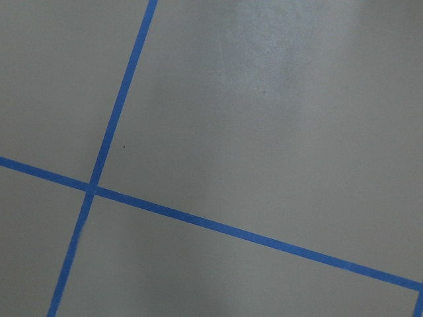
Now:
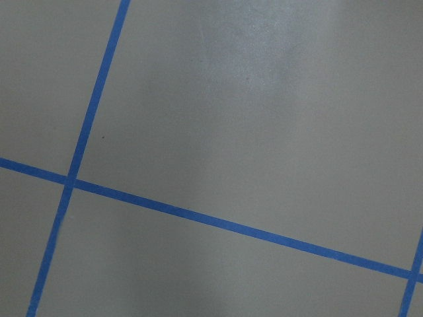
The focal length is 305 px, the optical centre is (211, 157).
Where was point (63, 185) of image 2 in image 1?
[84, 192]
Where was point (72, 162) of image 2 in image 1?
[94, 169]
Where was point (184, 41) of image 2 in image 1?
[203, 56]
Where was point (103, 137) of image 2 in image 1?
[124, 146]
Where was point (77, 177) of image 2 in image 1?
[98, 185]
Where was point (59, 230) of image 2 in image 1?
[80, 235]
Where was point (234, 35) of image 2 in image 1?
[252, 50]
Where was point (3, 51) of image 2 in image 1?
[31, 63]
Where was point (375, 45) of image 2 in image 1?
[388, 61]
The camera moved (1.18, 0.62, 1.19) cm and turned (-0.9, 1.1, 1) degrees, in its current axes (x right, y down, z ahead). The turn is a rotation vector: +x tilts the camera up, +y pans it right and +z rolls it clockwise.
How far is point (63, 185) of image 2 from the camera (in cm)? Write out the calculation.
Match in image 1: (84, 192)
Lens distortion: small
Corrected for the turn = (84, 192) rotated by (0.9, -1.1, -1) degrees = (78, 190)
Parallax in x = 78 − 63 = 15 px
Pixels from centre = 78 − 211 = -133 px
Depth = (focal length × move right − pixels from centre × move ahead) / parallax = (305 × 1.18 − (-133) × 1.19) / 15 = (359.9 − (-158.27)) / 15 = 518.17 / 15 = 34.5 cm
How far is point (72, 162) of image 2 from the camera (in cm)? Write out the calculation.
Match in image 1: (94, 169)
Lens distortion: small
Corrected for the turn = (94, 169) rotated by (0.9, -1.1, -1) degrees = (87, 166)
Parallax in x = 87 − 72 = 15 px
Pixels from centre = 87 − 211 = -124 px
Depth = (focal length × move right − pixels from centre × move ahead) / parallax = (305 × 1.18 − (-124) × 1.19) / 15 = (359.9 − (-147.56)) / 15 = 507.46 / 15 = 33.8 cm
